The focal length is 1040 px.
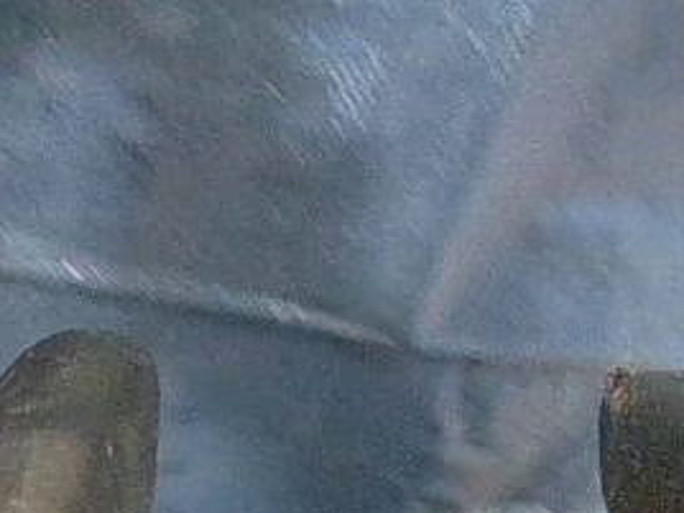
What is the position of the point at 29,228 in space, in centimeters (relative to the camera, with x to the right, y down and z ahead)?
(-10.0, -0.9, 32.5)

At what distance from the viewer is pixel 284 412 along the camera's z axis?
1.339ft

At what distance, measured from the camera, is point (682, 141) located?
34.5 centimetres

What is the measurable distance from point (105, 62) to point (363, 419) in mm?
196

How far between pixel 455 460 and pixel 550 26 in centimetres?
22.0

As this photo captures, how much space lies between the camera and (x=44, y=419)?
7.2 centimetres

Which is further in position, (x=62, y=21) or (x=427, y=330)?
(x=427, y=330)

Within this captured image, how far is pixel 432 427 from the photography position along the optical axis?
0.432 m

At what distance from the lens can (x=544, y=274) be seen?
1.226 ft

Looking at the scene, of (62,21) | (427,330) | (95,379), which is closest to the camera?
(95,379)

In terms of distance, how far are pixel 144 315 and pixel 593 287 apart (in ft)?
0.539

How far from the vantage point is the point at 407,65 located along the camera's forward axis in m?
0.300

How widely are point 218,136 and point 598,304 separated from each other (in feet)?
0.542

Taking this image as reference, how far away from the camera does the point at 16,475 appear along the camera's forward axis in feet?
0.219

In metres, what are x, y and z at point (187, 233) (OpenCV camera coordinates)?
(-0.050, -0.007, 0.334)

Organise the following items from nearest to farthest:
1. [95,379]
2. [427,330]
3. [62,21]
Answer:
1. [95,379]
2. [62,21]
3. [427,330]

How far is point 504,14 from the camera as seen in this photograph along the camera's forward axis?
295 mm

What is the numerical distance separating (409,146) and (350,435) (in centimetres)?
15.4

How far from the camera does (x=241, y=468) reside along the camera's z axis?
16.96 inches

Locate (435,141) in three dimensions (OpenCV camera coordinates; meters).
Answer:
(0.029, -0.036, 0.321)

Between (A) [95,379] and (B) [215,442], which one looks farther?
(B) [215,442]

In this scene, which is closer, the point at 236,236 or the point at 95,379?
the point at 95,379

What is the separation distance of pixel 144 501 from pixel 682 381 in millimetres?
48
